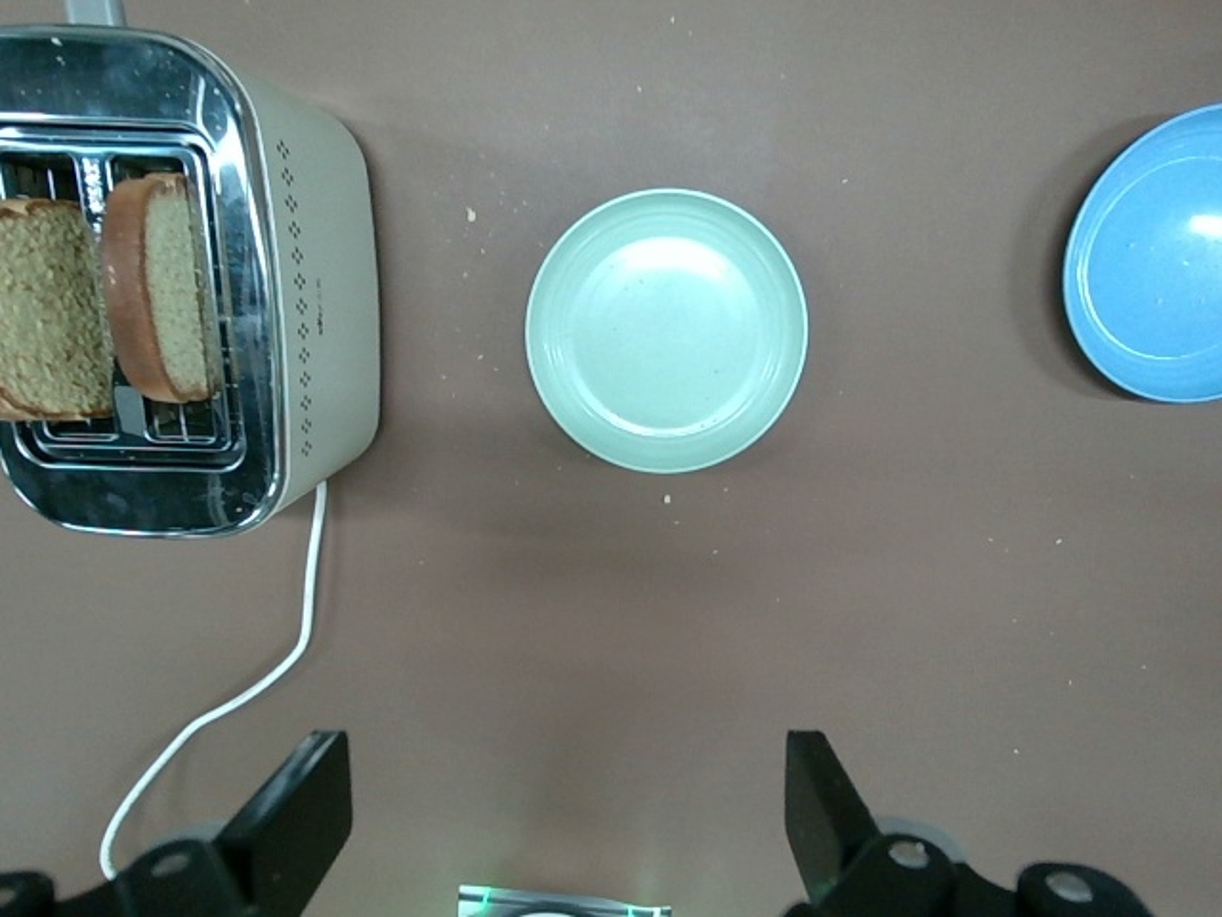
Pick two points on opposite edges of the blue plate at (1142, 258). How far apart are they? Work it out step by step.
Physical span ≈ 17.6 cm
Opposite edges: (1142, 138), (1142, 394)
Span in the image = 394 − 138 = 256 px
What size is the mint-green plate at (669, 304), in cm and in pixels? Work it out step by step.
Physical span ≈ 19.8 cm
Opposite edges: (566, 431), (766, 231)
Span in the image = √((766 − 566)² + (431 − 231)²) = 283 px
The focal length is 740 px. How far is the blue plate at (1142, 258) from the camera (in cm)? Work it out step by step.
Depth = focal length × physical span ÷ span in the image = 740 × 17.6 ÷ 256 = 50.9 cm
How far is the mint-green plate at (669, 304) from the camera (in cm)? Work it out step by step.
Depth = focal length × physical span ÷ span in the image = 740 × 19.8 ÷ 283 = 51.8 cm
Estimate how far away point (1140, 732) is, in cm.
62.8
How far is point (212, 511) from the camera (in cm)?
39.3
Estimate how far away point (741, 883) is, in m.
0.676
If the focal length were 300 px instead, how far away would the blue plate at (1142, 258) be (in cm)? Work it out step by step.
Depth = focal length × physical span ÷ span in the image = 300 × 17.6 ÷ 256 = 20.6 cm
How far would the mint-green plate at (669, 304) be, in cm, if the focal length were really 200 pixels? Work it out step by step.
Depth = focal length × physical span ÷ span in the image = 200 × 19.8 ÷ 283 = 14.0 cm
